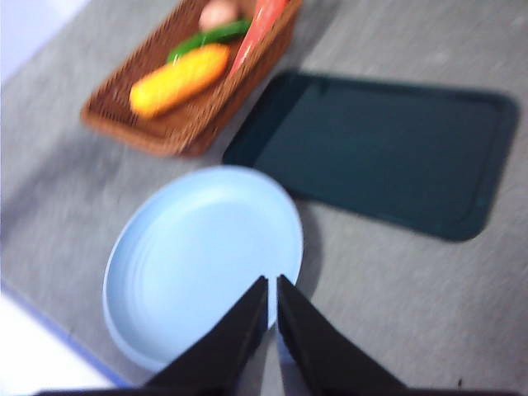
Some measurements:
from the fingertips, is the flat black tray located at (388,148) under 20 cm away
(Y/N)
N.

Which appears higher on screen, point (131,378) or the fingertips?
The fingertips.

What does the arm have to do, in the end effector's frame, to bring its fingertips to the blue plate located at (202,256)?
Left 6.8 cm, down 11.7 cm, forward 21.8 cm.

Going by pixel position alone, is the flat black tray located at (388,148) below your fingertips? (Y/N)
N.

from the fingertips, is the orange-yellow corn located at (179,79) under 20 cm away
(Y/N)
N.

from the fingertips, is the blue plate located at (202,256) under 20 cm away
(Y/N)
N.

